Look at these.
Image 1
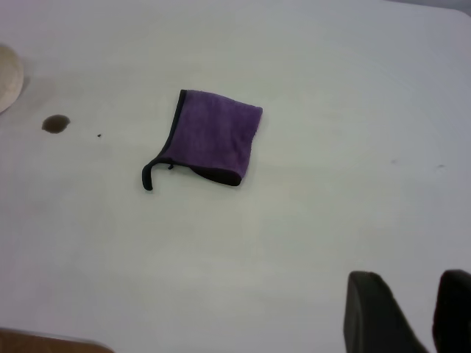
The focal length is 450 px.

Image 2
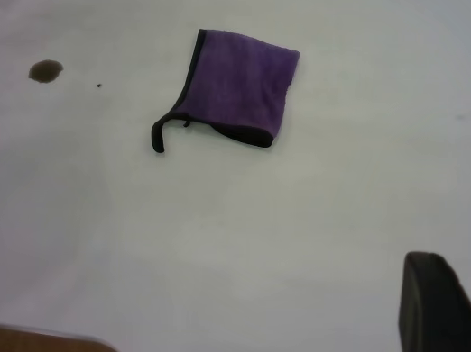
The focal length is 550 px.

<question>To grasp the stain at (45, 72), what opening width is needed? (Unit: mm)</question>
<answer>30</answer>
